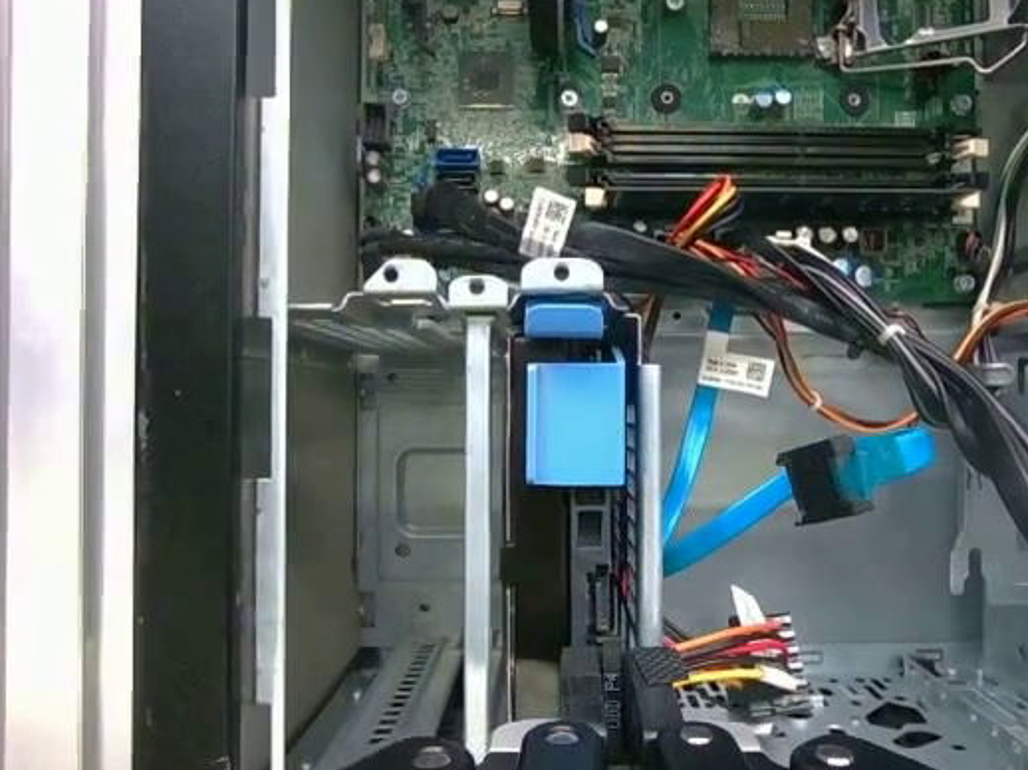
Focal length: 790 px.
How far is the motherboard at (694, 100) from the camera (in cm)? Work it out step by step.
True span ≈ 24.1 cm
Edge pixels: (364, 100), (975, 100)
Apparent span = 975 - 364 = 611 px
Depth = focal length · true span / apparent span = 790 · 24.1 / 611 = 31.2 cm
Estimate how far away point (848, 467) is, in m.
0.202
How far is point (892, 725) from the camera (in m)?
0.267
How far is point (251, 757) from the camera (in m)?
0.152
